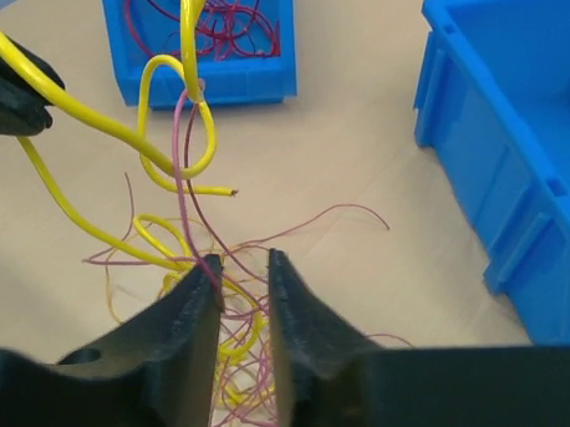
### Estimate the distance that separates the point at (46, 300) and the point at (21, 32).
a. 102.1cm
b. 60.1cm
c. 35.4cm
c

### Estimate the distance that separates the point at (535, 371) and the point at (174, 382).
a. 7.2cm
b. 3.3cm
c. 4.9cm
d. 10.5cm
c

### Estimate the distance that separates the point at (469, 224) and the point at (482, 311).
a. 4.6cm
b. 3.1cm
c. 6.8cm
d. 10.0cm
c

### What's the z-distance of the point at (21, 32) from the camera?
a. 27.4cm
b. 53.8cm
b

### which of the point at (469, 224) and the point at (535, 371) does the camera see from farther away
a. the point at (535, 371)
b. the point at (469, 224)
b

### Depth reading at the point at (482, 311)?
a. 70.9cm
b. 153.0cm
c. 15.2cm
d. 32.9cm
d

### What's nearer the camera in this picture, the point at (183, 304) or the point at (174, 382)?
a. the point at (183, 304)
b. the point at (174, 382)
b

